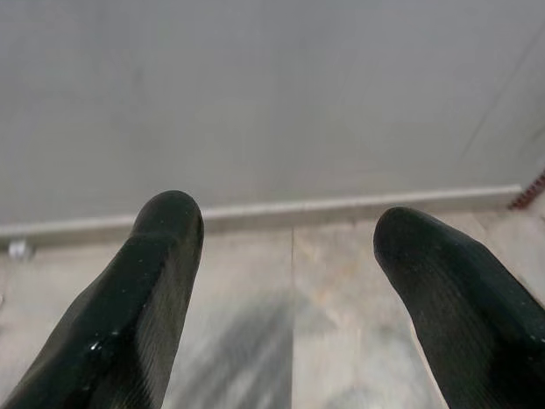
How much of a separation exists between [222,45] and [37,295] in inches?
28.26

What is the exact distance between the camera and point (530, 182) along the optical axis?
972 mm

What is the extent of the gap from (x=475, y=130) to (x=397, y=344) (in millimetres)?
519

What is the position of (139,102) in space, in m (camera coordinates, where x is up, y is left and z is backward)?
(0.172, 0.224, -0.594)

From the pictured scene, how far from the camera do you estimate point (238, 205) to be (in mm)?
865

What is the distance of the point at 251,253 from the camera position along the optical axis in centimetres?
89.7

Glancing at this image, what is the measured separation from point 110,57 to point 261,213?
48.7 cm

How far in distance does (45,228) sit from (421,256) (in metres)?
0.934

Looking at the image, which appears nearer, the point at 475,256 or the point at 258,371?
the point at 475,256

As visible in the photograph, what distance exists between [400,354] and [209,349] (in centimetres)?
42.0

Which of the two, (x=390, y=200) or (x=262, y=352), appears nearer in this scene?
(x=262, y=352)

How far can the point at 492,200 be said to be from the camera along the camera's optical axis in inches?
39.26

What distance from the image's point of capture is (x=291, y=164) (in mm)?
784

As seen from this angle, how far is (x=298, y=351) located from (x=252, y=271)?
214 millimetres

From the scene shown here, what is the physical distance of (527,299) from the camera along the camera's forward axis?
0.197 ft

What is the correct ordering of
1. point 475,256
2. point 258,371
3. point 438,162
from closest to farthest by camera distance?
point 475,256 → point 258,371 → point 438,162

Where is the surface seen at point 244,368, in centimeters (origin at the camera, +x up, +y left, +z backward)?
(-34.7, 6.0, -74.6)

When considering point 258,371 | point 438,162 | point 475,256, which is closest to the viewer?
point 475,256

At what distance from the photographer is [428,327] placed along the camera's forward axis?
78 mm

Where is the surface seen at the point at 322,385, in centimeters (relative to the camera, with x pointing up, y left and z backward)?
(-37.8, -10.5, -73.4)

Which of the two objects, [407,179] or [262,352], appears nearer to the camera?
[262,352]

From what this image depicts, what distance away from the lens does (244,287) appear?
33.34 inches

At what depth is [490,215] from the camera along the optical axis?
1010mm
